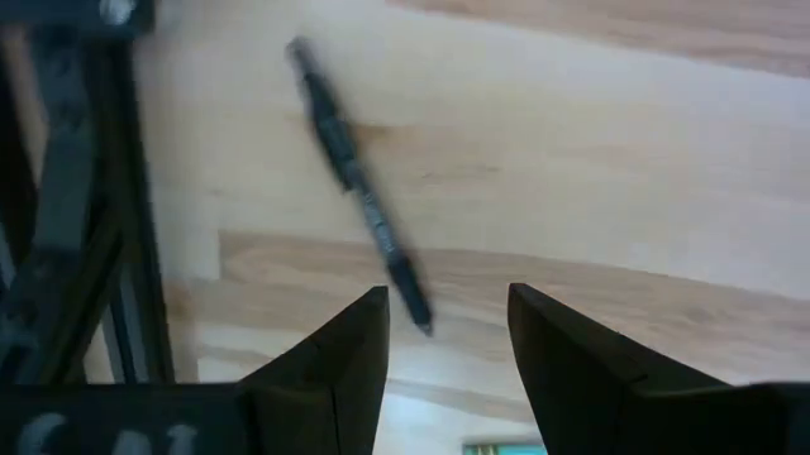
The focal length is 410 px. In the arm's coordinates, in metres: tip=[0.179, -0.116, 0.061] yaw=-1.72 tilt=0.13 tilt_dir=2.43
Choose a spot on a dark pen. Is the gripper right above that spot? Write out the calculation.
Dark pen: at (358, 196)
Going straight down, the gripper lands at: (445, 195)
Gap right in the picture ≈ -0.038 m
Gap up in the picture ≈ -0.002 m
Picture right, in the arm's axes = (cos(yaw), sin(yaw)) = (cos(-1.72), sin(-1.72)) = (-0.149, -0.989)
Picture up, in the arm's axes = (-sin(yaw), cos(yaw)) = (0.989, -0.149)
Move = gap right × picture right + gap up × picture up = -0.038 × (-0.149, -0.989) + (-0.002) × (0.989, -0.149) = (0.004, 0.038) m
Goal = tip + move = (0.179, -0.116) + (0.004, 0.038) = (0.183, -0.078) m
Distance to move = √(0.004² + 0.038²) = 0.038 m
Lined up (within 0.02 m)? 0.038 ≥ 0.02, so no
